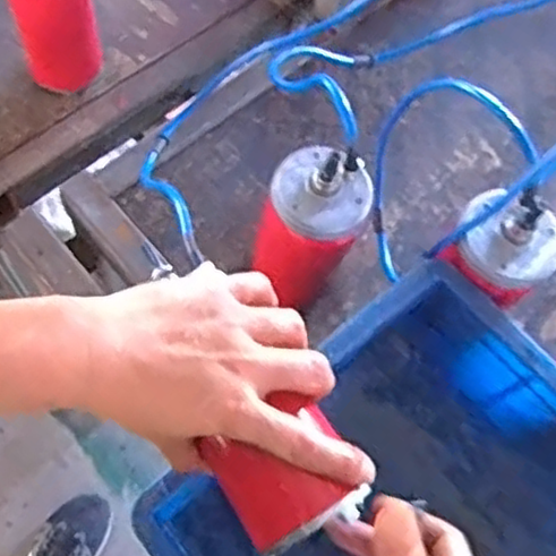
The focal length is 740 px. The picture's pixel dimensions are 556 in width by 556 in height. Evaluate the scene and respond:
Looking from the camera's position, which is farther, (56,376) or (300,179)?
(300,179)

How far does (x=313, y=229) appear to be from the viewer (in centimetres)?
56.4

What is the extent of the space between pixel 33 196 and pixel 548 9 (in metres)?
0.61

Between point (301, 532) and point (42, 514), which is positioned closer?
point (301, 532)

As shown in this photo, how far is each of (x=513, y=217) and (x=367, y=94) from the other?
0.28m

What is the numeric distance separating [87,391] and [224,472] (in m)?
0.12

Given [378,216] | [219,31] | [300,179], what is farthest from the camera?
[219,31]

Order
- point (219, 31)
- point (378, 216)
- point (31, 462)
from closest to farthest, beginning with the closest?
point (378, 216) → point (219, 31) → point (31, 462)

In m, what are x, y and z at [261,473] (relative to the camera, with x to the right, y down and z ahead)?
(-0.013, 0.122, 0.482)

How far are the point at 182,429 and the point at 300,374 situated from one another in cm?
7.5

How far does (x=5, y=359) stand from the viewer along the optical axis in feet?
1.24

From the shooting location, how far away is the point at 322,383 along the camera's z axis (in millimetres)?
450

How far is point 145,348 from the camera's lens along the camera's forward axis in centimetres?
41.2

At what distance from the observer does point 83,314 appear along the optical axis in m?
0.41

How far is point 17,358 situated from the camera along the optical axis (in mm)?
379

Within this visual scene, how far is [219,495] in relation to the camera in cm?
49.4

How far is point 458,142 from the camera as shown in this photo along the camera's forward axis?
0.79 metres

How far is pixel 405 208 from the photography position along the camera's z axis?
766mm

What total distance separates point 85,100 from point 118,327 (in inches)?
17.13

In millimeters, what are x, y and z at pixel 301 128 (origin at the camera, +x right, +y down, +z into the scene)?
(23, -155, 773)

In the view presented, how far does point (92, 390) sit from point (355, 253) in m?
0.40

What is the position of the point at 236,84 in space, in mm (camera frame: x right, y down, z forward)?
(-45, -204, 771)
